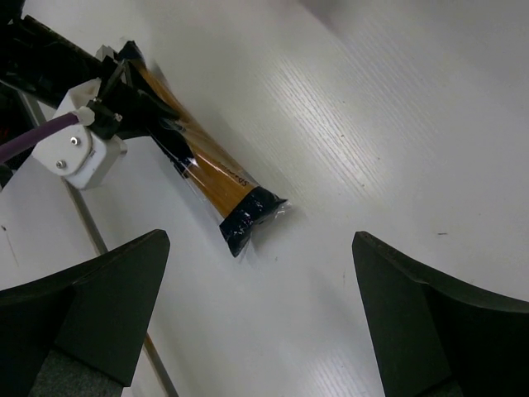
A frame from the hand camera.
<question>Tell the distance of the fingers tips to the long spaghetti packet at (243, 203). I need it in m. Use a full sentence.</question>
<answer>From the end effector fingertips to the long spaghetti packet at (243, 203) it is 0.165 meters.</answer>
